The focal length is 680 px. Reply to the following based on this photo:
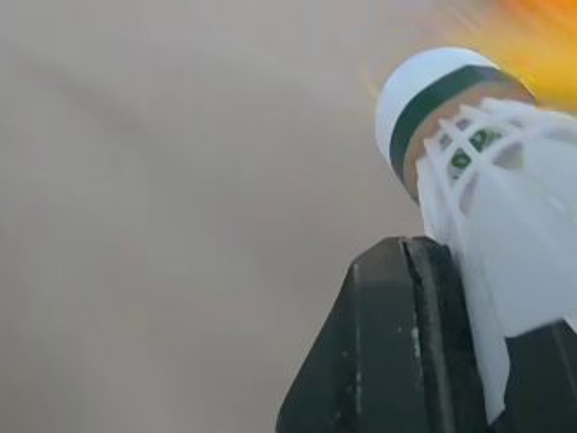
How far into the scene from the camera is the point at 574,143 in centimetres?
9.4

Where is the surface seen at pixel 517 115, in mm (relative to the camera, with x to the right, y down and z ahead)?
(33, -15, 95)

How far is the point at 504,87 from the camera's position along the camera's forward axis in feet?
0.343

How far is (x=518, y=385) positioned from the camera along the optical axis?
61 millimetres

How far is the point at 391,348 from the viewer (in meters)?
0.065

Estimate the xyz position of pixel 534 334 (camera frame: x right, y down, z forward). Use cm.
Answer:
(2.4, 1.2, 6.5)

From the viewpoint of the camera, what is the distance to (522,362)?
63 millimetres

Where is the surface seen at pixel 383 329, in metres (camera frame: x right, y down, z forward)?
(0.009, 0.011, 0.067)

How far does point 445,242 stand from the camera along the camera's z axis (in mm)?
83

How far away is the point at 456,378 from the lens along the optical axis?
63 mm

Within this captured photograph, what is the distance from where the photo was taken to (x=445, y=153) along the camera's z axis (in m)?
0.094

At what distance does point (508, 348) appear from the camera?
0.064 meters
